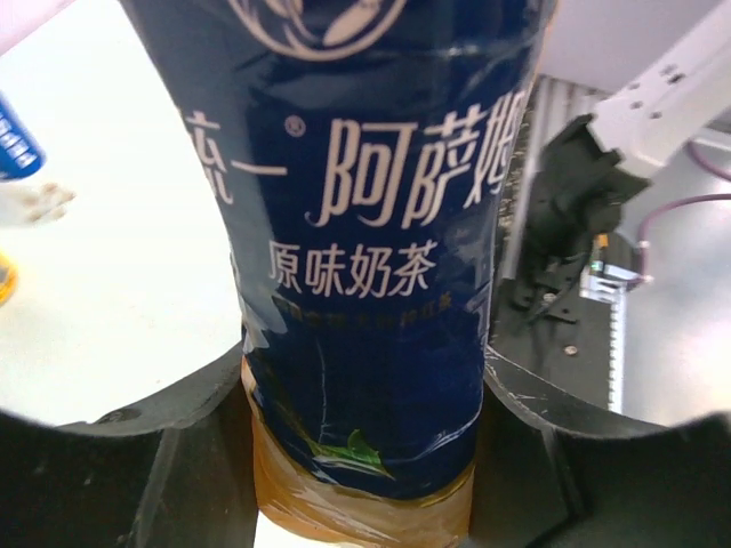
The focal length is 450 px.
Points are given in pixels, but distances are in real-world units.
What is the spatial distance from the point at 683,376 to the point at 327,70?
0.51 metres

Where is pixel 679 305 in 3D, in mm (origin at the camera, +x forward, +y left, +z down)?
(476, -334, 30)

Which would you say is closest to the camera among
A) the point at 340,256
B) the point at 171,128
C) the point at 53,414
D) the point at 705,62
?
the point at 340,256

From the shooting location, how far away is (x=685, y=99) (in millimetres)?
325

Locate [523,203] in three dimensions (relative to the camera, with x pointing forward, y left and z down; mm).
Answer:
(544, -188, -90)

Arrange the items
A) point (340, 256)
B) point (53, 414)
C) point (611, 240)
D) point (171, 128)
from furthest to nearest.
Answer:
point (171, 128)
point (611, 240)
point (53, 414)
point (340, 256)

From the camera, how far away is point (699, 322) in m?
0.47

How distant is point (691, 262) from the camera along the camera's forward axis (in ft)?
1.67

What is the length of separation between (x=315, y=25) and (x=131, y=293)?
458mm

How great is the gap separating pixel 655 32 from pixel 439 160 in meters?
0.71

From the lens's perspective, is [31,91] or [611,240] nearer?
[611,240]

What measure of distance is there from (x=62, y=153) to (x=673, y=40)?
2.576 ft

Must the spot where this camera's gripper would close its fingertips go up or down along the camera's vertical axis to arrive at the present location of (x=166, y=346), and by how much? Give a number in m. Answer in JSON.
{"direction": "down", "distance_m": 0.047}

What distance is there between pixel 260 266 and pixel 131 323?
1.364ft

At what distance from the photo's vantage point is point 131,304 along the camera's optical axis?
436 millimetres

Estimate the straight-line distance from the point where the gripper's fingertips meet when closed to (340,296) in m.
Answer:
0.08

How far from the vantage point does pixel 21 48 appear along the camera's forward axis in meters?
0.63

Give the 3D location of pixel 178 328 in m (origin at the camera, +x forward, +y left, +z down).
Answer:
(0.427, 0.183, 0.049)

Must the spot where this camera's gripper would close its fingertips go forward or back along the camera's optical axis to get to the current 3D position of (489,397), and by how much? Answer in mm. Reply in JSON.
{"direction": "back", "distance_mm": 60}

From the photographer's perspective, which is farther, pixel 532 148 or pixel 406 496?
pixel 532 148

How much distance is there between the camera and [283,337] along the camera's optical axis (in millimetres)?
77

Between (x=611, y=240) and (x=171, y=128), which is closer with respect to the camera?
(x=611, y=240)

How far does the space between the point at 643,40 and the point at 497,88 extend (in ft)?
2.31

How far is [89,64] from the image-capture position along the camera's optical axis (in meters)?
0.62

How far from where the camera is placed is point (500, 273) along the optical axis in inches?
19.27

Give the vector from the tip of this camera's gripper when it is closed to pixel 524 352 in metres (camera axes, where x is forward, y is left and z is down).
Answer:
(0.286, -0.154, 0.055)

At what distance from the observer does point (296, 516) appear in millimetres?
103
